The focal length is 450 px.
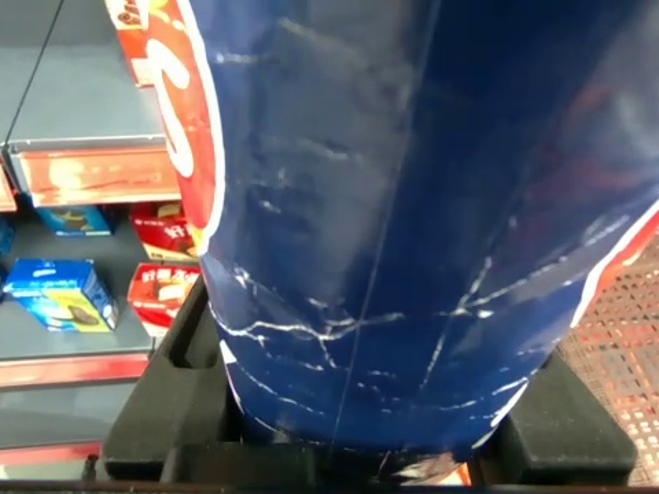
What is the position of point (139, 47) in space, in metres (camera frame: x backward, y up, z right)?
(-0.321, 0.146, -0.139)

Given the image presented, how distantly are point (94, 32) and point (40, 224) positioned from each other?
45.2cm

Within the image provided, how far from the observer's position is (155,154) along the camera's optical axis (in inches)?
12.51

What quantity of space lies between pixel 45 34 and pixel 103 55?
0.062 meters

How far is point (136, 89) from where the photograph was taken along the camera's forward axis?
339 mm

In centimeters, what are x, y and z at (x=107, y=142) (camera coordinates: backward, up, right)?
(-31.5, 7.5, -15.9)

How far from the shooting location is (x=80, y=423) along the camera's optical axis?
889mm

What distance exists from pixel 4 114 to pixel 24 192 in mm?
60

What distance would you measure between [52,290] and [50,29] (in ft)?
1.030

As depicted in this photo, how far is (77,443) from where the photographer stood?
2.869 ft

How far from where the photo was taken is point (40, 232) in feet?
2.291

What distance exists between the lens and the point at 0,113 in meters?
0.320

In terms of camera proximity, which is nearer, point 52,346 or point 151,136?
point 151,136

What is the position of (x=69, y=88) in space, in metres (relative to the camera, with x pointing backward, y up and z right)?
(-0.336, 0.122, -0.200)

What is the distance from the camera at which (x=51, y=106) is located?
12.86 inches

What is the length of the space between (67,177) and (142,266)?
0.910ft

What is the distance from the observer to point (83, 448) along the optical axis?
0.874 m

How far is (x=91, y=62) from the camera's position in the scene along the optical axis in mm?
352

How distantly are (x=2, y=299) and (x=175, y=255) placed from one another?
261 mm
